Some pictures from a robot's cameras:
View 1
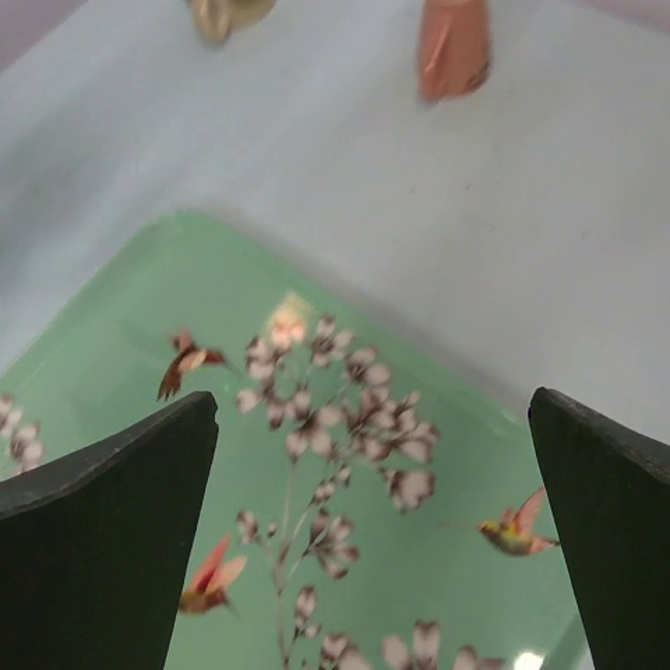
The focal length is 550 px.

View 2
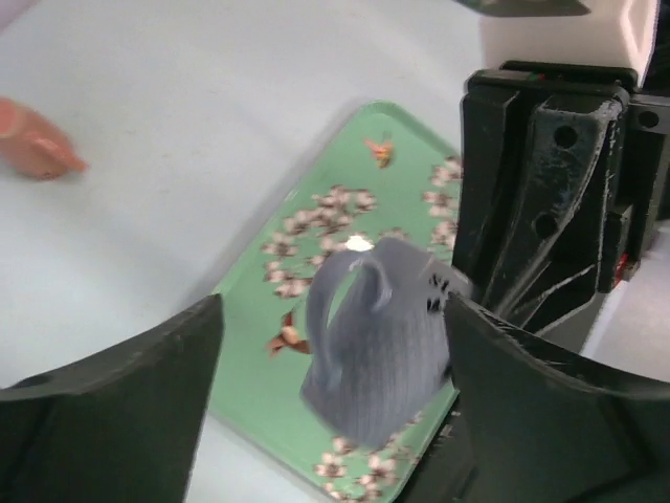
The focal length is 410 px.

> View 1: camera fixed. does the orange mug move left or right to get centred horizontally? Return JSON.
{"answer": "left"}
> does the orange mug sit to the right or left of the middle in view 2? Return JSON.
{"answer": "left"}
